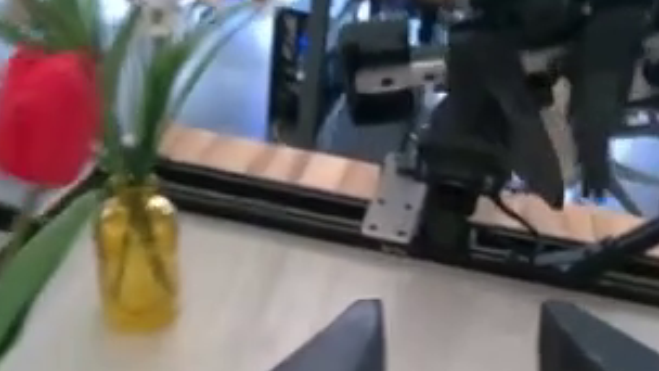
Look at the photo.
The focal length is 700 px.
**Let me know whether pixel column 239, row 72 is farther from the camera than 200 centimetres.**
yes

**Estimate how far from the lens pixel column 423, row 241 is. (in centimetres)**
around 73.1 centimetres

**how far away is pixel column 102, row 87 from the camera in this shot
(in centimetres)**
around 48.6 centimetres

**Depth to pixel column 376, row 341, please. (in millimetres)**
around 90 millimetres

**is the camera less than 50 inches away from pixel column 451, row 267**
yes

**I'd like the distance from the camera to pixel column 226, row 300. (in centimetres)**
around 64.6 centimetres

